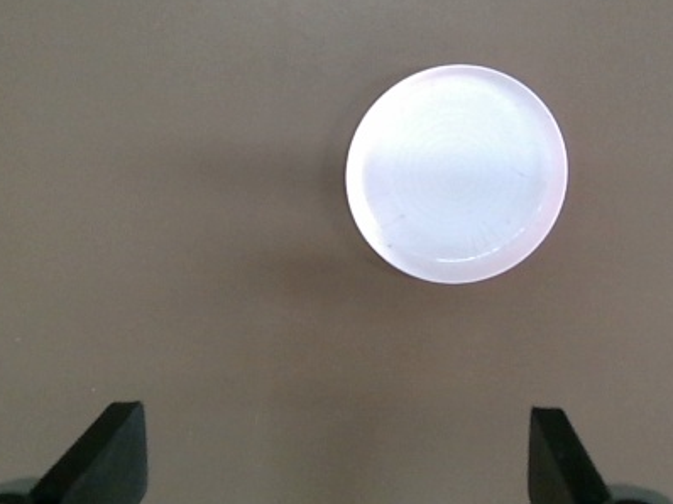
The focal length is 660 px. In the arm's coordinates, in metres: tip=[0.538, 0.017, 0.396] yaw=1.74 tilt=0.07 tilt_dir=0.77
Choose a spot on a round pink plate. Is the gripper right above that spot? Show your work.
Round pink plate: at (457, 175)
Spot straight below the gripper: (348, 173)
Gap right in the image: about 0.092 m
Gap up in the image: about -0.006 m
Image right, in the arm's axes = (cos(yaw), sin(yaw)) = (cos(1.74), sin(1.74)) = (-0.168, 0.986)
Image up, in the arm's axes = (-sin(yaw), cos(yaw)) = (-0.986, -0.168)
Move = gap right * image right + gap up * image up = 0.092 * (-0.168, 0.986) + (-0.006) * (-0.986, -0.168) = (-0.010, 0.092) m
New position = tip + move = (0.538, 0.017) + (-0.010, 0.092) = (0.528, 0.109) m
Length of the move = sqrt((-0.010)^2 + 0.092^2) = 0.093 m
Lined up (within 0.02 m)? 0.093 >= 0.02, so no
